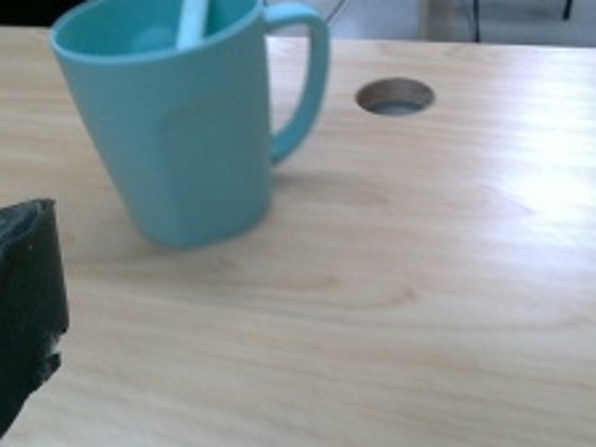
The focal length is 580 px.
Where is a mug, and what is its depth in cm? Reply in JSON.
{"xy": [182, 118], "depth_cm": 22.5}
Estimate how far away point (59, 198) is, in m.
0.315
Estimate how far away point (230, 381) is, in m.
0.212
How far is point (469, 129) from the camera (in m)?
0.331
